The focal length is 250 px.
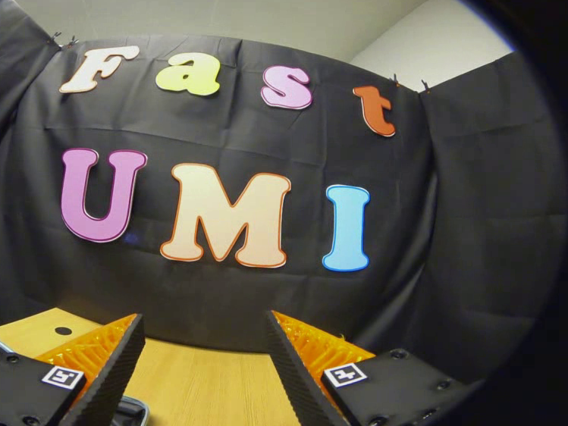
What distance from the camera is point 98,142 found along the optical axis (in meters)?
0.590

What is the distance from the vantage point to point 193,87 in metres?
0.747

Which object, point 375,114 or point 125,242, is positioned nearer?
point 125,242

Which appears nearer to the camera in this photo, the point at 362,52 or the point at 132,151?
the point at 132,151

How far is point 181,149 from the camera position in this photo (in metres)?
0.686

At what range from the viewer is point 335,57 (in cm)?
234.3

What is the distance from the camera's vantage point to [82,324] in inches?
20.07

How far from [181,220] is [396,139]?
97.3cm

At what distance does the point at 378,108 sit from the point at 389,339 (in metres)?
1.159

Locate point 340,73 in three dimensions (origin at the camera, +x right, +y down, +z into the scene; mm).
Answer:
(334, -733, 970)

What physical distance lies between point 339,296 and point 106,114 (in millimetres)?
1094

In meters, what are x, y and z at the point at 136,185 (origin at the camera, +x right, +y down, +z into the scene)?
(-0.432, -0.095, 0.622)

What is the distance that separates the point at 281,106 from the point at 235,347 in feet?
3.213

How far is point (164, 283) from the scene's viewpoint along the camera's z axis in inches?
24.60

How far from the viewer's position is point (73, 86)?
56.4 centimetres

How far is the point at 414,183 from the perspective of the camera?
958 mm

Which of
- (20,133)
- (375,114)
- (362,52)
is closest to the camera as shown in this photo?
(20,133)

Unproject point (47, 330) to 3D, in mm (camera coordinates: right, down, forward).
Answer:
(-651, 426, 374)

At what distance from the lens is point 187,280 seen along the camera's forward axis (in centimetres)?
64.8

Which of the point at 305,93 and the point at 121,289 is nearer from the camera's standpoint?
the point at 121,289

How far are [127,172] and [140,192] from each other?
85mm

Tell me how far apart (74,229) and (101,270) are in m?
0.173

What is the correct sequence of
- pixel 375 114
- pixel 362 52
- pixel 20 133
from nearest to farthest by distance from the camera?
1. pixel 20 133
2. pixel 375 114
3. pixel 362 52
